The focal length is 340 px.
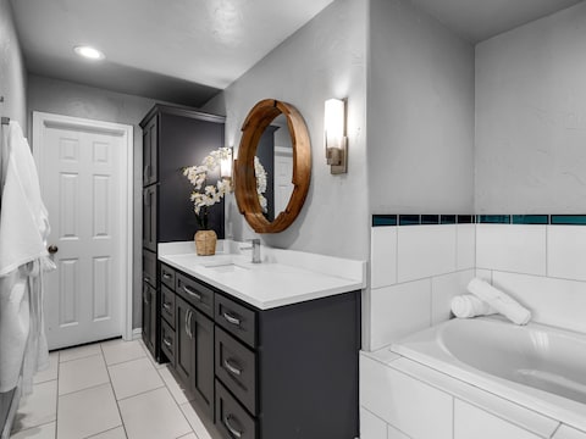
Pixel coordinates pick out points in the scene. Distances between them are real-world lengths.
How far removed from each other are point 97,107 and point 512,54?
3.33m

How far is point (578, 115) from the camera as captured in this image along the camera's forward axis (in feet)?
5.70

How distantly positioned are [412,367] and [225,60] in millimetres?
2370

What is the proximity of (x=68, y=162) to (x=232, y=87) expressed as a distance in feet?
5.27

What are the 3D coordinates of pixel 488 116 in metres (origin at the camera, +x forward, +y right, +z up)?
(2.13, 1.29, 0.68)

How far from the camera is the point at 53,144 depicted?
3036 millimetres

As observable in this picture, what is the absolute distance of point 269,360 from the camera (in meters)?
1.35

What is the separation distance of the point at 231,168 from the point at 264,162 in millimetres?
461

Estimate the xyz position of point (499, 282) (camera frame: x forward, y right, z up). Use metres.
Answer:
(2.06, 1.32, -0.40)

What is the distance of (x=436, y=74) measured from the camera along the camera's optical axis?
1.96m

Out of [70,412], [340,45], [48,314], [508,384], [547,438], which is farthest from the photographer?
[48,314]

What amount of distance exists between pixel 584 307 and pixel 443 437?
3.66 ft

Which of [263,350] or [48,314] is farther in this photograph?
[48,314]

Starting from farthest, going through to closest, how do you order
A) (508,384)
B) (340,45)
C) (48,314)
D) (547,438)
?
(48,314)
(340,45)
(508,384)
(547,438)

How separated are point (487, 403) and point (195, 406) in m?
1.66

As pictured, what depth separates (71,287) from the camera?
3.14 m

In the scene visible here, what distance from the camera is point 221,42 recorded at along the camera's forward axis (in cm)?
227

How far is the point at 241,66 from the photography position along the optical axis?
8.56 ft

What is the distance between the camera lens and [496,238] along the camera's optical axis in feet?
6.86

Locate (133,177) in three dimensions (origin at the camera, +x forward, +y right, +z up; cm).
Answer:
(330, -151, 40)

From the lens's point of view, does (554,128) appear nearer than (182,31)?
Yes

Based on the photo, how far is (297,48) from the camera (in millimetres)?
2096
